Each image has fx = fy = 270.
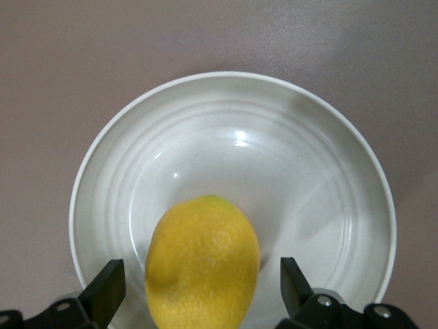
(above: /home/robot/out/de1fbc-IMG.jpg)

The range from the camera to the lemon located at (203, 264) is 13 cm.
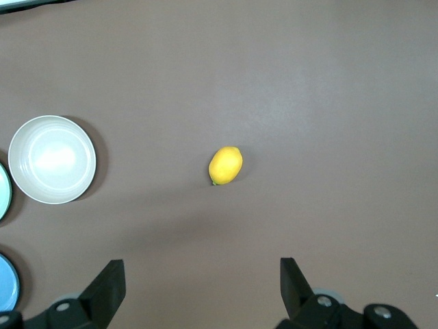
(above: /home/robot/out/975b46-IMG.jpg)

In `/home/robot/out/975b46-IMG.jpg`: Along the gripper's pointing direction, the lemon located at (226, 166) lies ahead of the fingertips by 38 cm.
